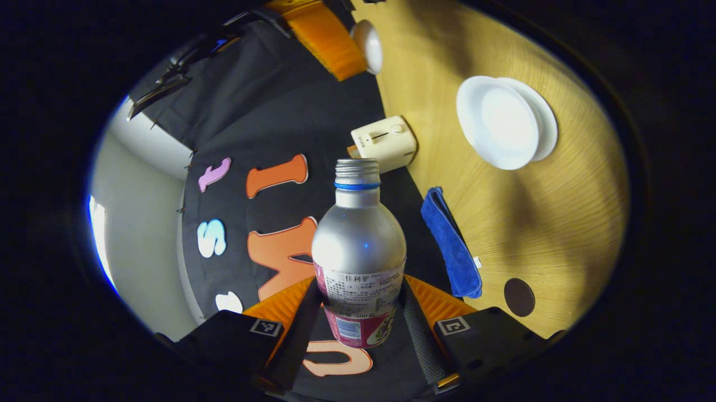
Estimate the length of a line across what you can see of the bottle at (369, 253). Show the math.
True span ≈ 5.6 cm
Opposite edges: (311, 253), (405, 253)
Span in the image = 405 - 311 = 94 px
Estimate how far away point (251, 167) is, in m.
0.638
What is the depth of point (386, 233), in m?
0.097
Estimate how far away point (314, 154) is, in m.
0.609
